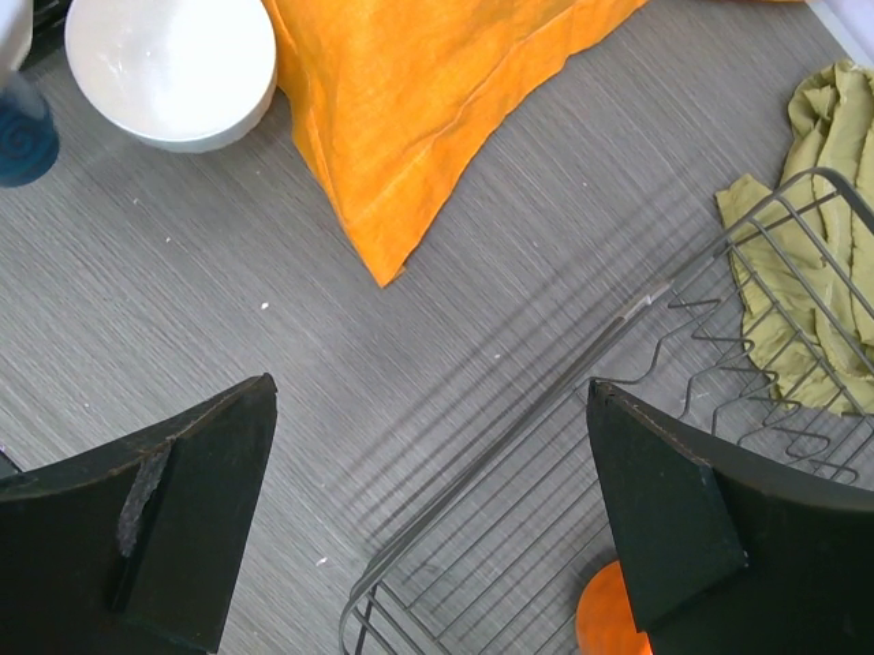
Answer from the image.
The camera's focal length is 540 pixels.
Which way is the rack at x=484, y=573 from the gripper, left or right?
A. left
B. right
B
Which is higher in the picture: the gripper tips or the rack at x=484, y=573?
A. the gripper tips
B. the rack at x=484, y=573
A
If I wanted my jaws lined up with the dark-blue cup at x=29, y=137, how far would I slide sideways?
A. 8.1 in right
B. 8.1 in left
B
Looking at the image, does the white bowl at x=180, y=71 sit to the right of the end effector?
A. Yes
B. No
B
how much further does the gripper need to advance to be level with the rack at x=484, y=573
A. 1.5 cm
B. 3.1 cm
B
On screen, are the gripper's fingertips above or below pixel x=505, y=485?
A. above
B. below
A
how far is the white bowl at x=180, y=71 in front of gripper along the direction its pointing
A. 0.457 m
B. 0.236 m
B
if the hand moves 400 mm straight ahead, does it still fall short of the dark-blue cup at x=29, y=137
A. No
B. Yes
A
